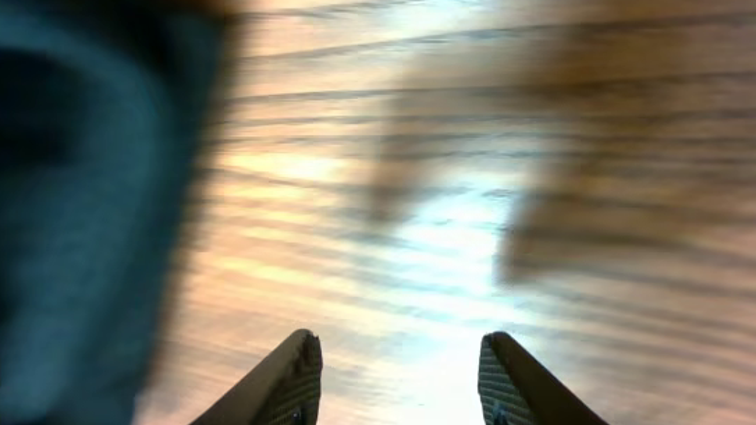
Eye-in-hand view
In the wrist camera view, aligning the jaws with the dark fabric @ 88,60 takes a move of three inches to the left and two inches up.
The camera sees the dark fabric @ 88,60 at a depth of four inches.
